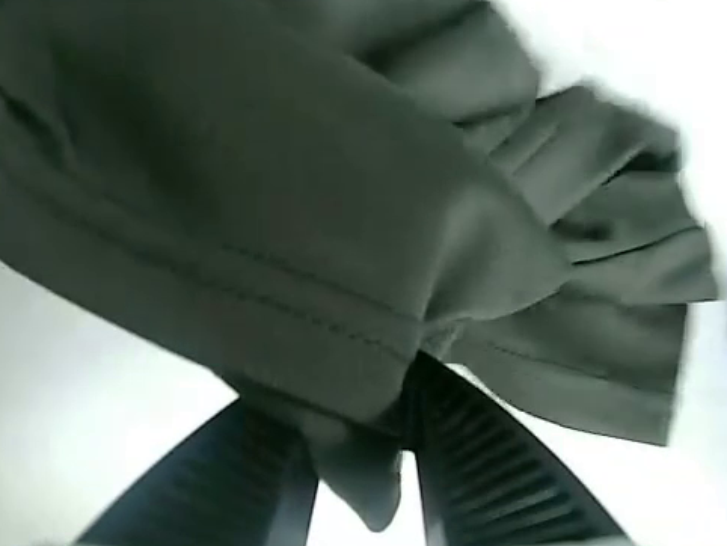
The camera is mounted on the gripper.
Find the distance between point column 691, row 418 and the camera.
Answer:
24.1 cm
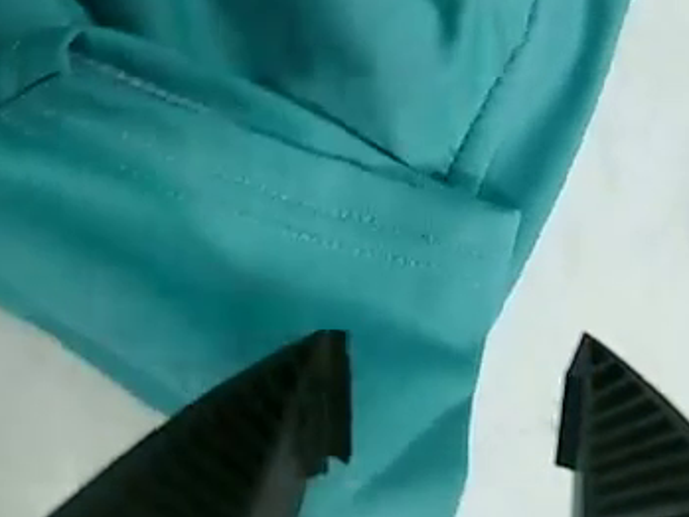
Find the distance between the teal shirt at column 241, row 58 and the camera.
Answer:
19.3 cm
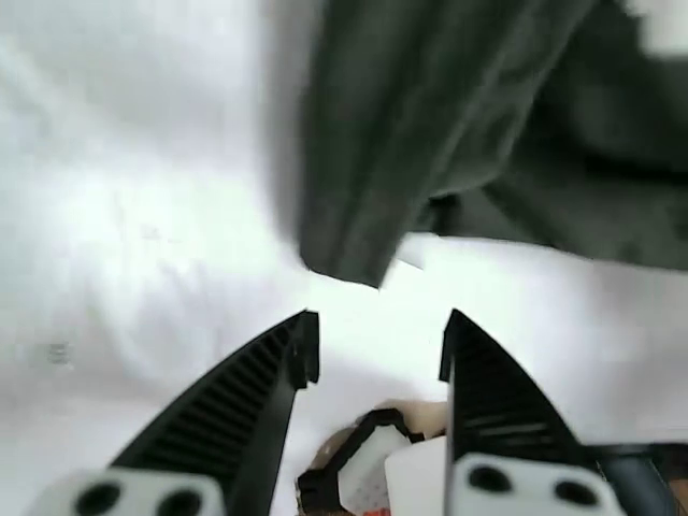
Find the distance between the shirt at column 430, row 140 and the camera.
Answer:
16.2 cm
